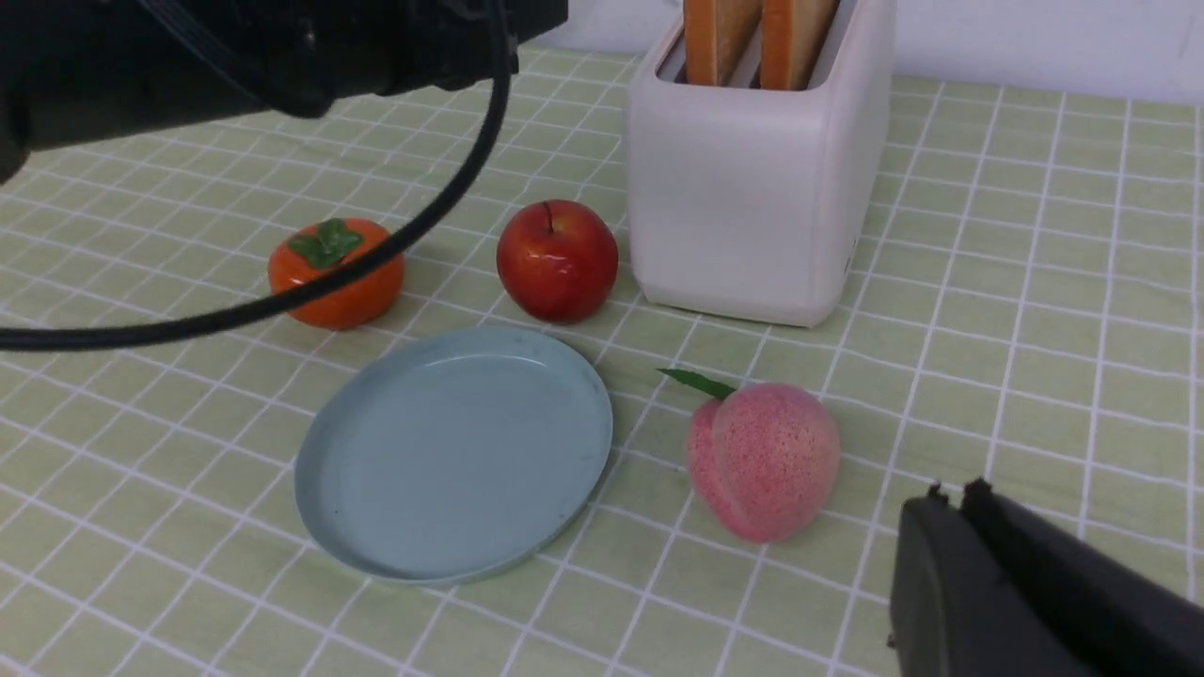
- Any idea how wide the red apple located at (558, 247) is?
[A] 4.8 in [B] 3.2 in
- B
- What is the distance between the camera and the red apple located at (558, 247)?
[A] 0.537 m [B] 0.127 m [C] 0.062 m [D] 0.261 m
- A
